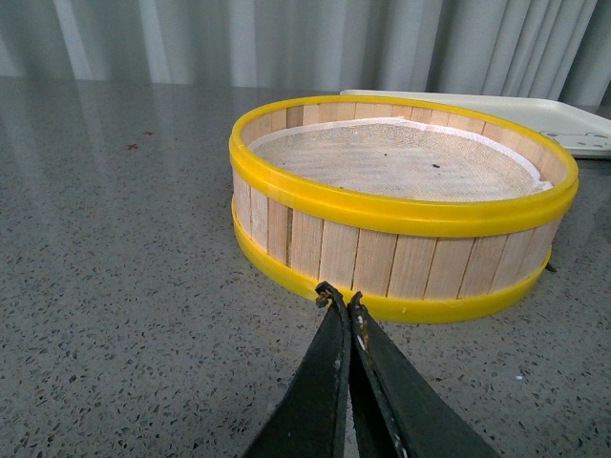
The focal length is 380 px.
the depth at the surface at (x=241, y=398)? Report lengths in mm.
153 millimeters
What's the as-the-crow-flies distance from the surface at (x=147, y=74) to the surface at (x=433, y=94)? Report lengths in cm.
51.9 centimeters
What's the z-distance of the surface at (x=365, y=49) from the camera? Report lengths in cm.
67.8 centimeters
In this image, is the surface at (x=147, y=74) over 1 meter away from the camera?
No
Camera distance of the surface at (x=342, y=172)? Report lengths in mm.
289 millimeters
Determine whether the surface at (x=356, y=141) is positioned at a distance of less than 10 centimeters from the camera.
No
